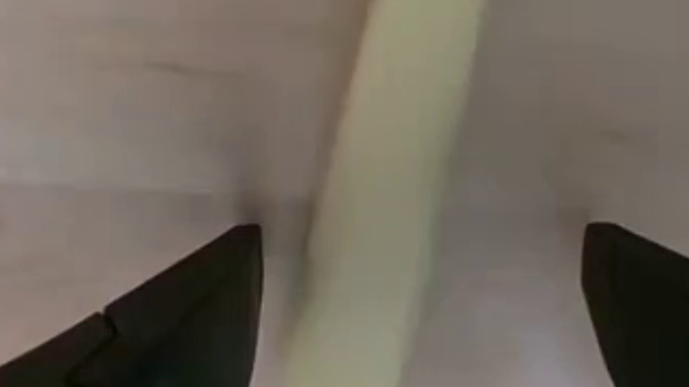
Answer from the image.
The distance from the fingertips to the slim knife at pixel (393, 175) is 1.3 centimetres.
